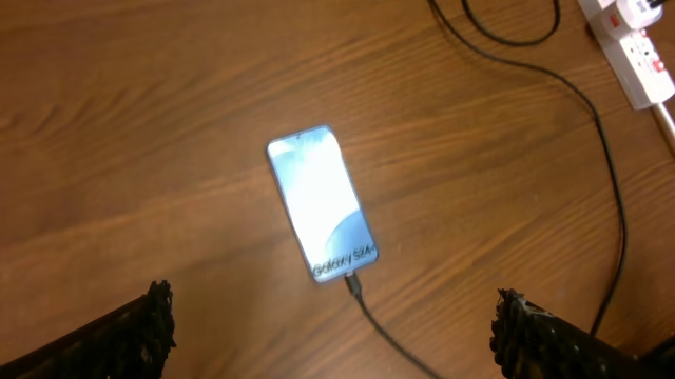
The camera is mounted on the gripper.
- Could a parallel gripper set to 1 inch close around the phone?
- nope
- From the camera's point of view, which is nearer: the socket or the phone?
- The phone is closer.
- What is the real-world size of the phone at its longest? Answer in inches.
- I make the phone about 6.2 inches.
